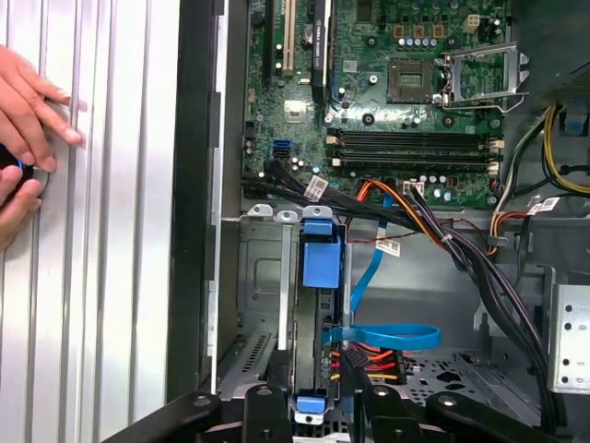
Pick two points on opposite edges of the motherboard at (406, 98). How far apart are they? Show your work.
Actual size ≈ 23.7 cm
Edges: (247, 90), (496, 104)
Apparent size = √((496 − 247)² + (104 − 90)²) = 249 px
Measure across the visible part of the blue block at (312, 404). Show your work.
Actual size ≈ 1.7 cm
Edges: (297, 404), (324, 404)
Apparent size = 324 − 297 = 27 px
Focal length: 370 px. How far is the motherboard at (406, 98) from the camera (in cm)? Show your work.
Distance from the camera = focal length × actual size / apparent size = 370 × 23.7 / 249 = 35.2 cm
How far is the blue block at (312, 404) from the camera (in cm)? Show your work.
Distance from the camera = focal length × actual size / apparent size = 370 × 1.7 / 27 = 23.3 cm
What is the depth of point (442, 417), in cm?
10.4
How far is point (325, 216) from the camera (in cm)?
21.6
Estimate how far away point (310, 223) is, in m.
0.214
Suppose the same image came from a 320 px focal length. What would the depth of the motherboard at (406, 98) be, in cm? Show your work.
Distance from the camera = focal length × actual size / apparent size = 320 × 23.7 / 249 = 30.5 cm
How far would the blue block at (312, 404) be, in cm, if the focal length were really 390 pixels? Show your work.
Distance from the camera = focal length × actual size / apparent size = 390 × 1.7 / 27 = 24.6 cm
